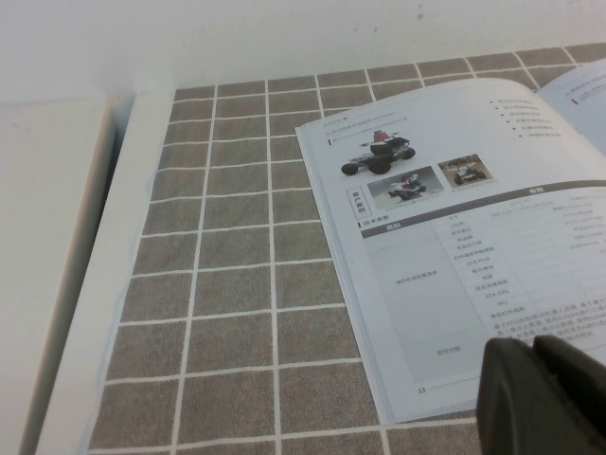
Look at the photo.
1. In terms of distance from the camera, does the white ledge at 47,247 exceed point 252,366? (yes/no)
yes
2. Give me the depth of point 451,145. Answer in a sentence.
It's roughly 43.9 cm from the lens.
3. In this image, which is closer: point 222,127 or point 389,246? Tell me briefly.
point 389,246
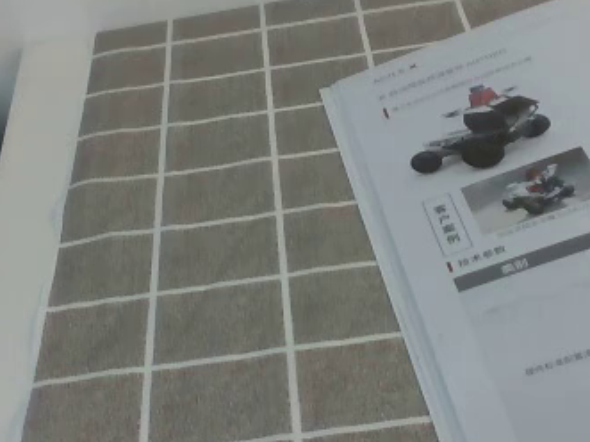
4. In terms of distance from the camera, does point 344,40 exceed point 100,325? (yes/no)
yes
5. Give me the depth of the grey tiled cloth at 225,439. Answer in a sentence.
It's roughly 34.6 cm from the lens.
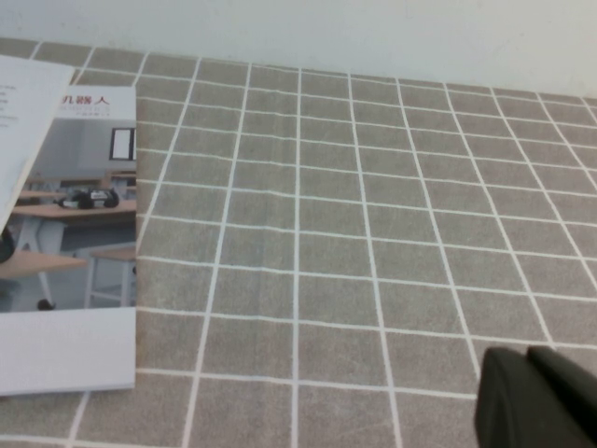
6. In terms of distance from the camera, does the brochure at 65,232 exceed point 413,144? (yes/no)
no
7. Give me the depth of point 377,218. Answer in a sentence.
It's roughly 40.7 cm from the lens.
